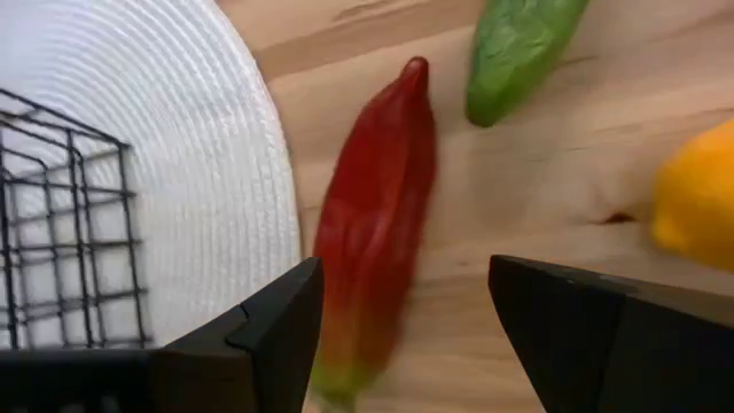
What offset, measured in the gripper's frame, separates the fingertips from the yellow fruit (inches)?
3.3 right, 0.8 up, 0.2 forward

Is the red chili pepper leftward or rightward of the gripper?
left

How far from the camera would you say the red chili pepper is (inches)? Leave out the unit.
5.6

